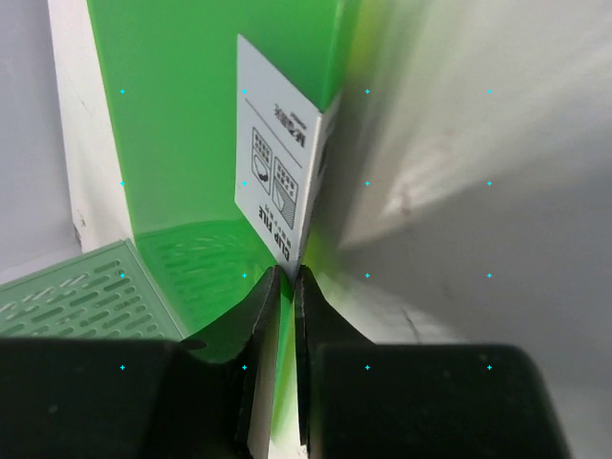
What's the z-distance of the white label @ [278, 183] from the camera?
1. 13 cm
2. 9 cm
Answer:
1
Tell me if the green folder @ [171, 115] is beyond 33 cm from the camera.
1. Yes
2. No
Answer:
2
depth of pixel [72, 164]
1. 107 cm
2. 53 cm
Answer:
2
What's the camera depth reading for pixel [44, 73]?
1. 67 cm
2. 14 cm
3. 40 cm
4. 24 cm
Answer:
3
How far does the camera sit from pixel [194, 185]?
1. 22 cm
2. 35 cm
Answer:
1
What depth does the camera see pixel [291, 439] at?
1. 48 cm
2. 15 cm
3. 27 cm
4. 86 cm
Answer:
3
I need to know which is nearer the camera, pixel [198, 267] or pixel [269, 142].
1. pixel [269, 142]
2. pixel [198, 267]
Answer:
1
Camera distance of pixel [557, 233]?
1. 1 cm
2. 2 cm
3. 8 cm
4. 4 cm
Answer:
3
